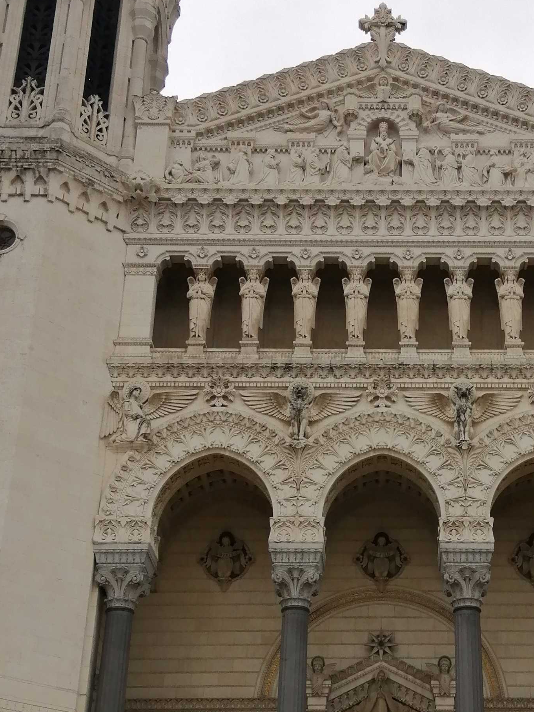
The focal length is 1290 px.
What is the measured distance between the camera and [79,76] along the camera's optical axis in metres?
26.9

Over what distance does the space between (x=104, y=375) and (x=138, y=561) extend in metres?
3.77

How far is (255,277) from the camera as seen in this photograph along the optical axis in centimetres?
2525

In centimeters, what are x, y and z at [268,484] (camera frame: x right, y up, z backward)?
(3, -230, -2304)

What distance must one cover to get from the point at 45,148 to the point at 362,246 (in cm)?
633

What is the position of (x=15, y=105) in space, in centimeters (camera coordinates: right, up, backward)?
(-494, 494, -2663)

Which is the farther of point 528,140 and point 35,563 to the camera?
point 528,140

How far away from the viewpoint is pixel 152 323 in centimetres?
2525

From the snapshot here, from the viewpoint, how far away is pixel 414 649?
2403cm

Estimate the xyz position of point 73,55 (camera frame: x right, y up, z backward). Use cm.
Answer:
(-384, 602, -2699)

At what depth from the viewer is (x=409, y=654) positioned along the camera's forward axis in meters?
24.0

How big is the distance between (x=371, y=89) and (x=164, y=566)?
433 inches

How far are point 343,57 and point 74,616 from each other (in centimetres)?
1334

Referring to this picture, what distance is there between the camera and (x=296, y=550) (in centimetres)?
2227

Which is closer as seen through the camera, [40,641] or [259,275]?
[40,641]

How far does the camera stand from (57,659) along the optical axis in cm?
2153

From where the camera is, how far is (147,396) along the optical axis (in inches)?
953

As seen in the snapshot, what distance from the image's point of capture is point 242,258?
25510 mm

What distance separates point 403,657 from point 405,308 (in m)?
6.66

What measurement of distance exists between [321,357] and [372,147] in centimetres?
509
